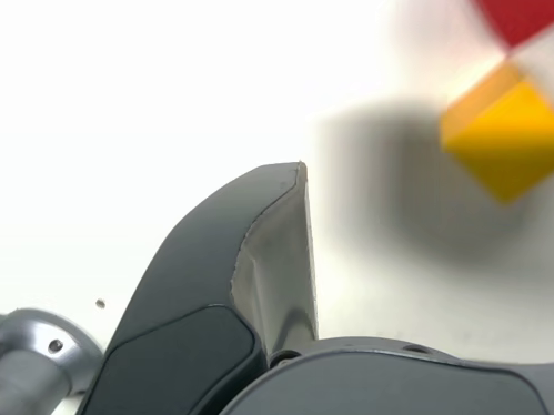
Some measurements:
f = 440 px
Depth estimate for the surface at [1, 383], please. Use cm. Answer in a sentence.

From where the picture was taken, the surface at [1, 383] is about 34.8 cm away.

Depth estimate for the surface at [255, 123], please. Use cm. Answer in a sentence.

From where the picture was taken, the surface at [255, 123] is about 23.9 cm away.

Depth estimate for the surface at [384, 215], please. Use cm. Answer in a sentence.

From where the picture was taken, the surface at [384, 215] is about 24.6 cm away.

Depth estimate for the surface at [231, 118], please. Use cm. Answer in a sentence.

From where the picture was taken, the surface at [231, 118] is about 24.2 cm away.

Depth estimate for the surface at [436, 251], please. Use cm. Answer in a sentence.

From where the picture was taken, the surface at [436, 251] is about 24.9 cm away.

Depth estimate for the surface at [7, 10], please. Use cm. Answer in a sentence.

From where the picture was taken, the surface at [7, 10] is about 24.4 cm away.

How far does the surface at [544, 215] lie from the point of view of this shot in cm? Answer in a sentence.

The depth of the surface at [544, 215] is 22.0 cm.

